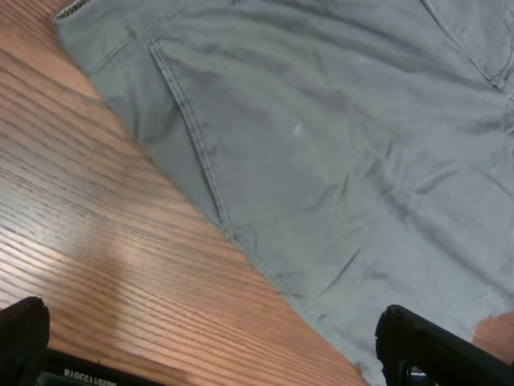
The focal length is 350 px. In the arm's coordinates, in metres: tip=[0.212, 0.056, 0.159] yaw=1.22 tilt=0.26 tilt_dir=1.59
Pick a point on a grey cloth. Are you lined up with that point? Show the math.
Grey cloth: pixel (344, 119)
Going straight down, the gripper lands at: (156, 158)
Error right in the picture ≈ 0.149 m
Error up in the picture ≈ 0.025 m
Picture right, in the arm's axes = (cos(yaw), sin(yaw)) = (cos(1.22), sin(1.22)) = (0.344, 0.939)
Picture up, in the arm's axes = (-sin(yaw), cos(yaw)) = (-0.939, 0.344)
Move = error right * picture right + error up * picture up = 0.149 * (0.344, 0.939) + 0.025 * (-0.939, 0.344) = (0.028, 0.149) m
New position = tip + move = (0.212, 0.056) + (0.028, 0.149) = (0.240, 0.205) m
Distance to move = sqrt(0.028^2 + 0.149^2) = 0.152 m
Lined up (within 0.02 m)? 0.152 >= 0.02, so no
